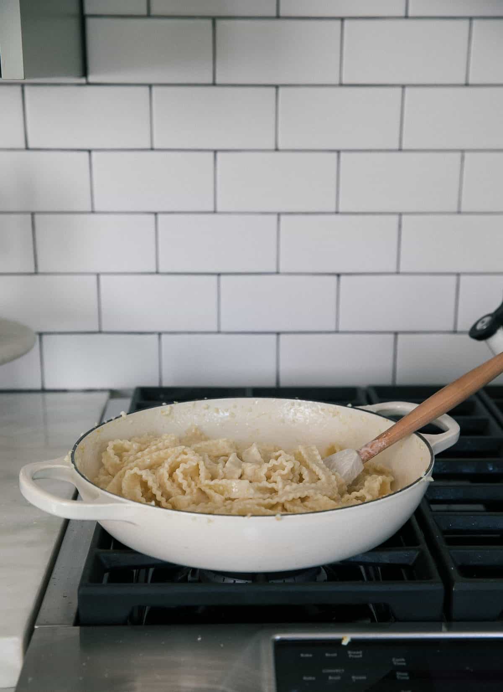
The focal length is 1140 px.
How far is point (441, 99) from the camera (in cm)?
136.1
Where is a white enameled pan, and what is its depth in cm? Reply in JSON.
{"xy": [255, 530], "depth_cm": 89.7}
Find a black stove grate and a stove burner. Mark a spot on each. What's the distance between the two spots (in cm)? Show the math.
Black stove grate: pixel (267, 595), depth ≈ 93.5 cm
Stove burner: pixel (259, 578), depth ≈ 100.8 cm
Gap across the image ≈ 0.6 cm
Depth gap = 100.8 - 93.5 = 7.3 cm
Total distance = sqrt(gap across the image^2 + depth gap^2) = sqrt(0.6^2 + 7.3^2) = 7.3 cm
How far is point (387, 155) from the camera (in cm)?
137.7
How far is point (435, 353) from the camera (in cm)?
145.6
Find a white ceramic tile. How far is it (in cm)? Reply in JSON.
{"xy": [149, 50], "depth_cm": 133.1}
